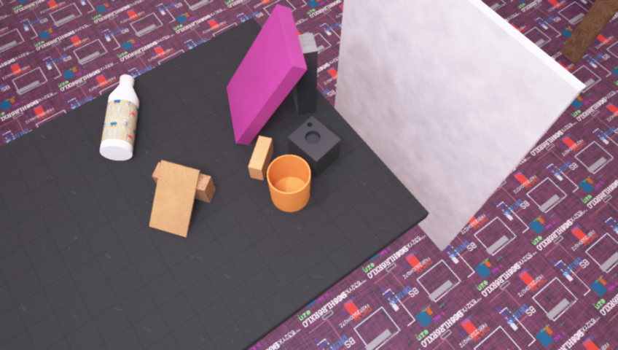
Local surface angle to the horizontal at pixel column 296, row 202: 89 deg
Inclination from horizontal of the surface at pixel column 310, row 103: 90 deg
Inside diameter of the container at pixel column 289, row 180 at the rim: 77 mm
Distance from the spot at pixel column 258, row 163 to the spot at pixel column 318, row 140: 129 mm
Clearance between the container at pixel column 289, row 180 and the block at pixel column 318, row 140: 22 mm
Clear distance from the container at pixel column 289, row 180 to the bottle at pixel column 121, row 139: 296 mm
